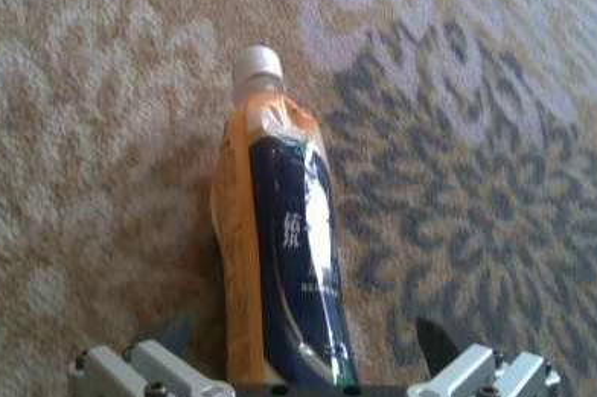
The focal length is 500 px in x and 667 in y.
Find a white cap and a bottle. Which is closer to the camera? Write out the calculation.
White cap: pixel (253, 61), depth ≈ 26.9 cm
Bottle: pixel (270, 183), depth ≈ 21.9 cm
Compare the depths: 21.9 < 26.9
Answer: bottle
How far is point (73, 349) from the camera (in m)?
0.219
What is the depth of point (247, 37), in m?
0.340
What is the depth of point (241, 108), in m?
0.244
